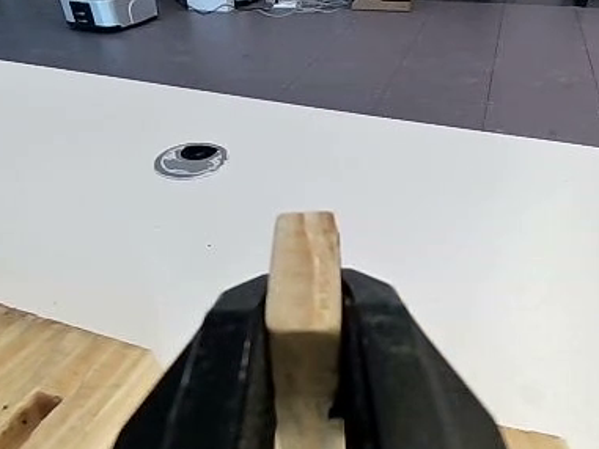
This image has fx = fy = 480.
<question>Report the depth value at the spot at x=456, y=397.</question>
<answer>61 millimeters.</answer>
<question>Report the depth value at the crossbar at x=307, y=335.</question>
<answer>74 millimeters.</answer>
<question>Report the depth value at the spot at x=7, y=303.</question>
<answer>232 millimeters.</answer>
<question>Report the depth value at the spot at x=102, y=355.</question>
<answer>162 millimeters.</answer>
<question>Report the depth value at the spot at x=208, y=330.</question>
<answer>74 millimeters.</answer>
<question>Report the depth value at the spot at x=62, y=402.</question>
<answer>149 millimeters.</answer>
